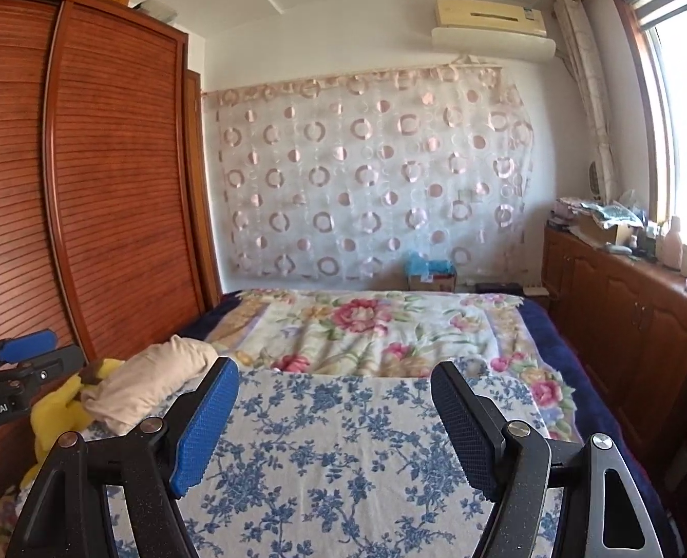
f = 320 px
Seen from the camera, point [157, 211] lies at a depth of 109cm.
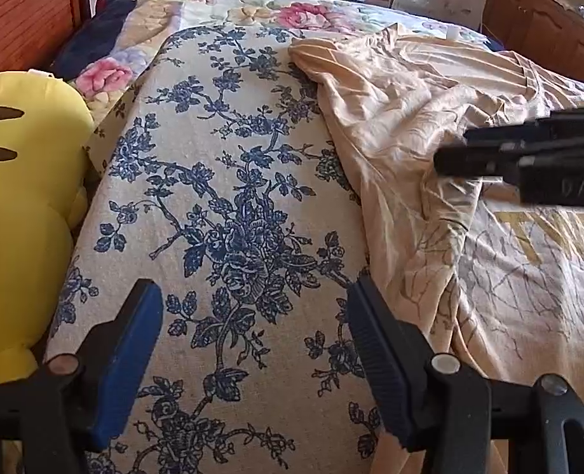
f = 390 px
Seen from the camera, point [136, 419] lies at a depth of 13cm.
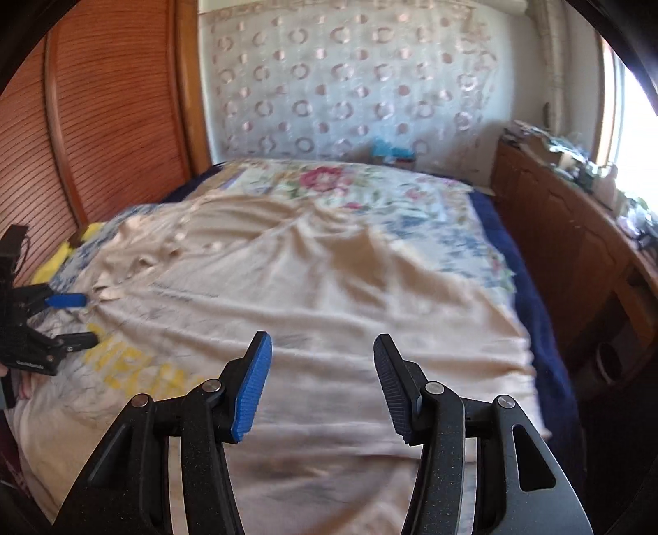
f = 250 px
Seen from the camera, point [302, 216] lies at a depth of 32cm.
